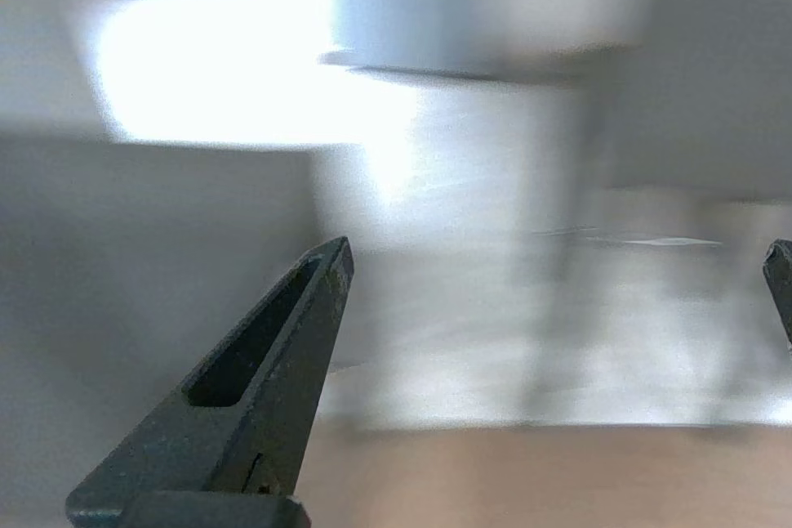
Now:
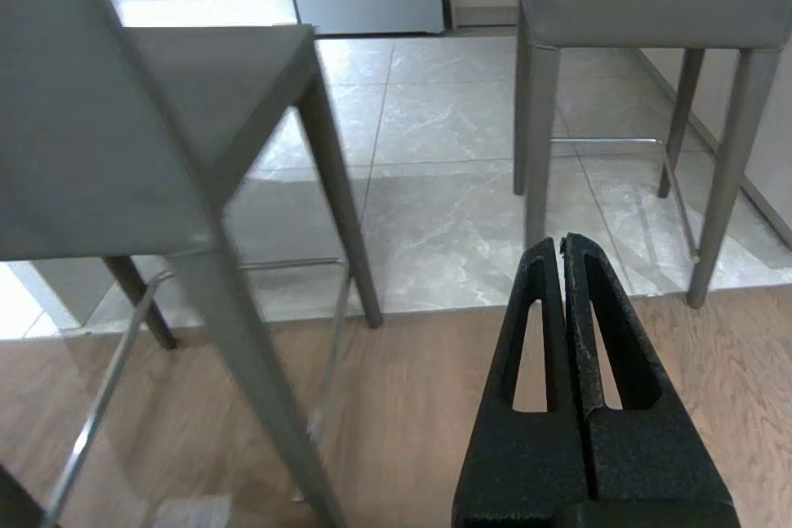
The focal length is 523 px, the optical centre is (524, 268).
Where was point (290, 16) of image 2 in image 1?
[340, 46]
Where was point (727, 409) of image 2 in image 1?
out of view
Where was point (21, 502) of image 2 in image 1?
out of view
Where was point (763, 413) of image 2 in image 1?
out of view
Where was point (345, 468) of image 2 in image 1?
out of view
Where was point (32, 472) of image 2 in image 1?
out of view
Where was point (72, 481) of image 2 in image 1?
out of view
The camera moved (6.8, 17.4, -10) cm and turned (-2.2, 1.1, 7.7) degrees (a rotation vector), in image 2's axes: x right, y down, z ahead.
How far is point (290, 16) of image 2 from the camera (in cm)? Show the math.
Match in image 1: (340, 46)
Lens distortion: small
Corrected for the turn = (340, 46) rotated by (2.2, -1.1, -7.7) degrees = (295, 48)
Parallax in y = 48 - 16 = 32 px
Pixels from centre = 48 - 268 = -220 px
Depth = (focal length * move down - pixels from centre * move ahead) / parallax = (523 * 17.4 - (-220) * (-10)) / 32 = (9100.2 - 2200) / 32 = 6900.2 / 32 = 215.6 cm
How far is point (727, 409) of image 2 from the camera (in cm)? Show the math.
Match in image 1: out of view, so can't triangulate
Estimated depth: about 86.3 cm
